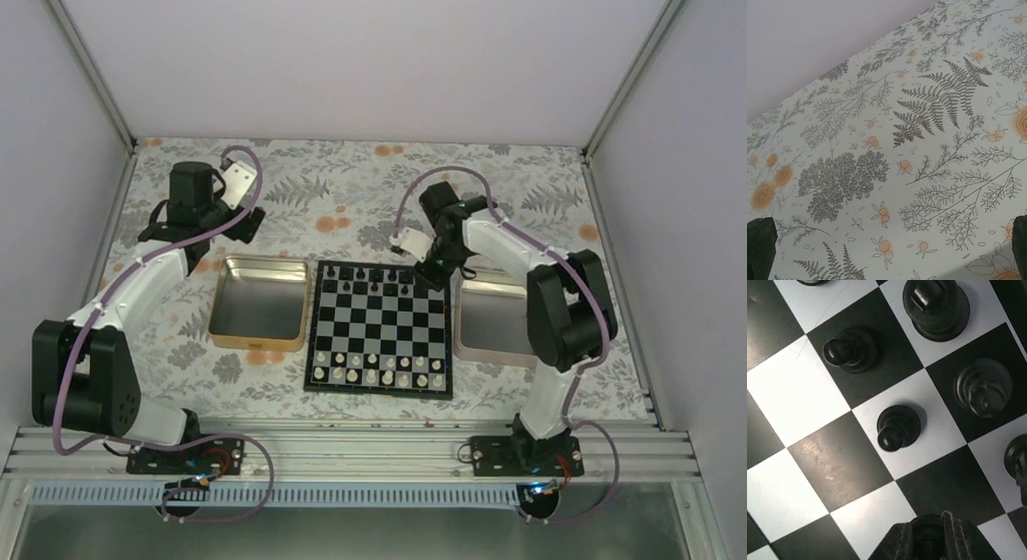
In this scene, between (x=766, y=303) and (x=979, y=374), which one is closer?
(x=979, y=374)

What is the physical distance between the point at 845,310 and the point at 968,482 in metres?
0.08

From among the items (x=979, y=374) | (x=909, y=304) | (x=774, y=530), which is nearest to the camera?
(x=909, y=304)

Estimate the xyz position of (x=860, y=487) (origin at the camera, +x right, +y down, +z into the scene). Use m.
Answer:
(-0.010, 0.026, 0.132)

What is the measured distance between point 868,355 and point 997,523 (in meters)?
0.08

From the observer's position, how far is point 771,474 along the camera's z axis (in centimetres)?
13.9

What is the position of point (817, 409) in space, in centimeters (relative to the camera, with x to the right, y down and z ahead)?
(-2.6, -0.4, 12.9)

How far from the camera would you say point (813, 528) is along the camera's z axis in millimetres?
141

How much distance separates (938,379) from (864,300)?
37 millimetres

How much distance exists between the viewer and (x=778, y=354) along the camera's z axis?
0.13m

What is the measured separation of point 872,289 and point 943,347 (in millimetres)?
31

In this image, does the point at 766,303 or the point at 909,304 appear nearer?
the point at 909,304

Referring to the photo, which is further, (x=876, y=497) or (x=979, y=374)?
(x=876, y=497)

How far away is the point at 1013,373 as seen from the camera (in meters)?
0.11

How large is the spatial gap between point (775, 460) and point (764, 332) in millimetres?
49

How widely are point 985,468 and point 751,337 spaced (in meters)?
0.10

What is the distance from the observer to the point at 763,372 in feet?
0.43

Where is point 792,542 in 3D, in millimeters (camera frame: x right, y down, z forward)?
(-39, 52, 145)

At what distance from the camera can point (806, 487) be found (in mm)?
137

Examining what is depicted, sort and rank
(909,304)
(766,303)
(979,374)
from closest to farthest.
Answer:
(909,304), (979,374), (766,303)

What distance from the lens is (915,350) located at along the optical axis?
115 millimetres

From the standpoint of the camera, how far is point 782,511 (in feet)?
0.47

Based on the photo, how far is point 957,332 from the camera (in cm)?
10.8
